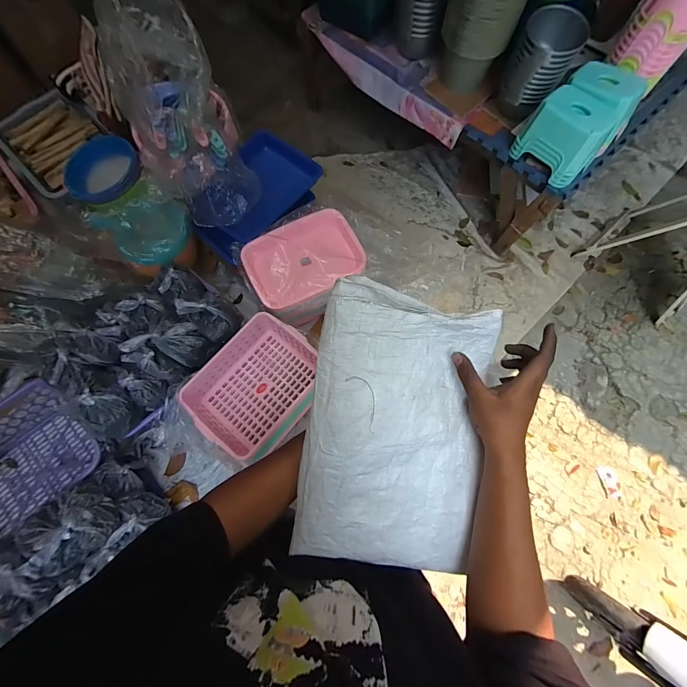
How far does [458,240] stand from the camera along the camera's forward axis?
1.566 metres

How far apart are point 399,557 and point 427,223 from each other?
151.6 cm

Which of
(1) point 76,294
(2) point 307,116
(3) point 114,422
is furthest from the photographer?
(2) point 307,116

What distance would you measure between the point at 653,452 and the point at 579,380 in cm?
38.9

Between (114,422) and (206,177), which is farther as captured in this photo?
(206,177)

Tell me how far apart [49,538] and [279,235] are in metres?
0.859

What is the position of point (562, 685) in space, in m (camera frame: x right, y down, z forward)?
(0.205, 0.320, 0.298)

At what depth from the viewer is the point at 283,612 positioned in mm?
270

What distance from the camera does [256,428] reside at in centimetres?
79.6

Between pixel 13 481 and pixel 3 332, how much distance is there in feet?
1.350

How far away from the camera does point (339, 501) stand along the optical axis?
1.278 feet

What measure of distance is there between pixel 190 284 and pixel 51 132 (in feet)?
2.743

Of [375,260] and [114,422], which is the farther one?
[375,260]

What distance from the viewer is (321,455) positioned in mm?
387

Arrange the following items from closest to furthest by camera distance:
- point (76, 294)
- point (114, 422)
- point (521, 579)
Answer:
point (521, 579) < point (114, 422) < point (76, 294)

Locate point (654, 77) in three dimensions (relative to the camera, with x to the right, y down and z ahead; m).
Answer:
(1.073, -0.916, 1.114)

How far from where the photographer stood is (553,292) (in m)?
1.494

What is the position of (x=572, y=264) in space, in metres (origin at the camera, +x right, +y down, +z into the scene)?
(1.082, -0.375, 1.522)

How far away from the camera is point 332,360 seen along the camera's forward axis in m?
0.384

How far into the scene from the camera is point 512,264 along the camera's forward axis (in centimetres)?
152.2

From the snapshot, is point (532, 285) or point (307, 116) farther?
point (307, 116)

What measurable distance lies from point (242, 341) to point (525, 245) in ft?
4.781

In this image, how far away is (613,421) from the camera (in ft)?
4.464
